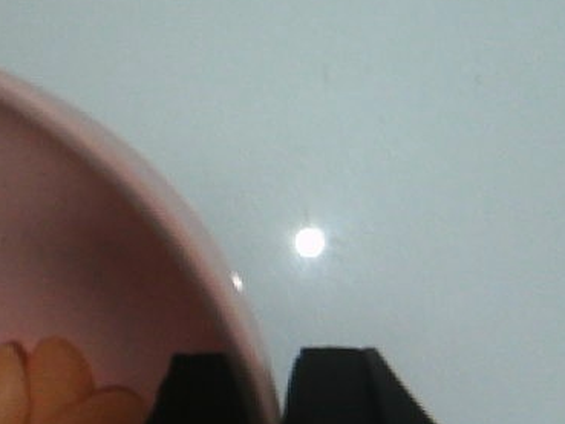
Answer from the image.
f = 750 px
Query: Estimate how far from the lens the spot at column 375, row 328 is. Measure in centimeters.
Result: 35.9 centimeters
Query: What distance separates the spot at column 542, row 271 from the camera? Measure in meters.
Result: 0.377 meters
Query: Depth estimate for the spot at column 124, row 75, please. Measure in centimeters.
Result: 43.7 centimeters
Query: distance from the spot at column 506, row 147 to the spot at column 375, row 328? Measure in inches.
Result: 5.2 inches
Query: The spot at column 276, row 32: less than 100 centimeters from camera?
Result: yes
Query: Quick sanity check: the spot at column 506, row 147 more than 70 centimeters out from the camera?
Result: no
